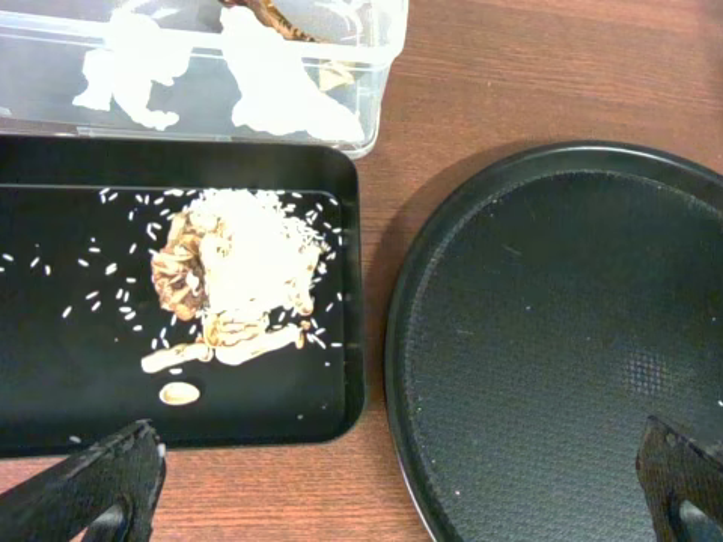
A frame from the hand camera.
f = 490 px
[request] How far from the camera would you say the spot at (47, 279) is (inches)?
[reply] That's 12.5in.
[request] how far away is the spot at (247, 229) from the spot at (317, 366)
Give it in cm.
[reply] roughly 10.4cm
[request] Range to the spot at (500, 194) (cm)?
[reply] Depth: 36.8cm.
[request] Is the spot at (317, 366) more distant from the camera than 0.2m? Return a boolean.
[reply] True
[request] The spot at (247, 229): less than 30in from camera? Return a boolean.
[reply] True
